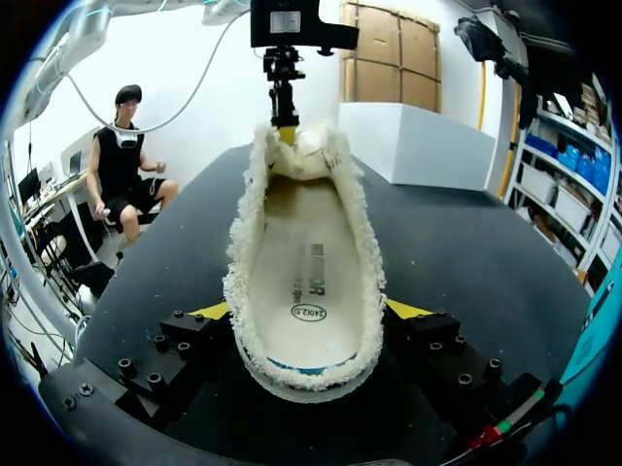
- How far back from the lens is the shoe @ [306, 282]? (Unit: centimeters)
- The depth is 11.5 cm.
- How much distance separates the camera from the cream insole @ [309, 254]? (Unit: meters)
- Looks like 0.135 m.
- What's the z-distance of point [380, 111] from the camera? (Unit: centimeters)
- Maybe 32.2 cm.
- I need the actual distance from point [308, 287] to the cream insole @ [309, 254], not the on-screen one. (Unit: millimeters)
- 28 mm or so.
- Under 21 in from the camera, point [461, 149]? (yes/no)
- Yes
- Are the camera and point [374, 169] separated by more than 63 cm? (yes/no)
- No
